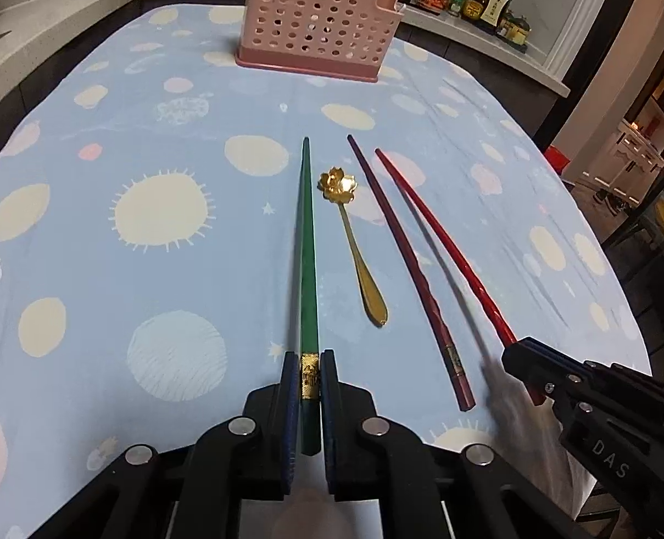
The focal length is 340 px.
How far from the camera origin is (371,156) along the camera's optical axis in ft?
0.908

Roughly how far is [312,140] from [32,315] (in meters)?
0.241

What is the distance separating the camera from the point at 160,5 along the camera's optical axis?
1.729 ft

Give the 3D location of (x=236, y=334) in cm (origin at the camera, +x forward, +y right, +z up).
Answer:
(15.8, -4.6, -3.2)

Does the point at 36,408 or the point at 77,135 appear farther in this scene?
the point at 77,135

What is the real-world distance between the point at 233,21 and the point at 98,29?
0.764 ft

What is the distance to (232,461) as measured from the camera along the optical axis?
0.212 feet

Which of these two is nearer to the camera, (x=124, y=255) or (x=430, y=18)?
(x=124, y=255)

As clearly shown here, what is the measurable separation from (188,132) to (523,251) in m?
0.300

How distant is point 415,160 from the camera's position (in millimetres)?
294

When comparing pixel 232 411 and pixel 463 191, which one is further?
pixel 463 191

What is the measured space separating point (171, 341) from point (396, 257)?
145 mm

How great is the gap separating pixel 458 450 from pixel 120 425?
16.7 cm

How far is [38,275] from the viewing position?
0.137 metres

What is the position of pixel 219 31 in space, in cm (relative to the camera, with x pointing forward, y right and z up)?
(38.4, -15.6, 34.9)

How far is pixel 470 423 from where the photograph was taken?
0.164m

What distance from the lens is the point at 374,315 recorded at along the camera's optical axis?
0.184 m

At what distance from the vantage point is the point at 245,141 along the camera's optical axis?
244mm

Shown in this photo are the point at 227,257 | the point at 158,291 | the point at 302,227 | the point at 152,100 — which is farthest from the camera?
the point at 152,100

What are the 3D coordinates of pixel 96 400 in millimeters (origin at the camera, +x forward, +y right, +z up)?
(118, -106, -60)

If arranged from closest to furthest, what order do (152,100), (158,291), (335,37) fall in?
(158,291) → (152,100) → (335,37)

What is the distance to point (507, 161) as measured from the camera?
36.8 cm

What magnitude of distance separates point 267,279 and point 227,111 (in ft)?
0.571
